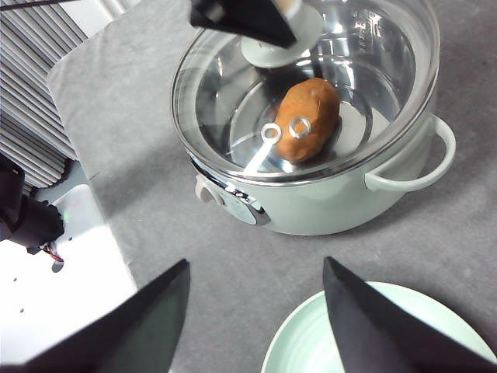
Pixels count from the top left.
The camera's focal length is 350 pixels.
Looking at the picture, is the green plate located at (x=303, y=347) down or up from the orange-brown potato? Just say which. down
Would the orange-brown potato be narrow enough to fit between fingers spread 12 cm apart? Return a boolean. true
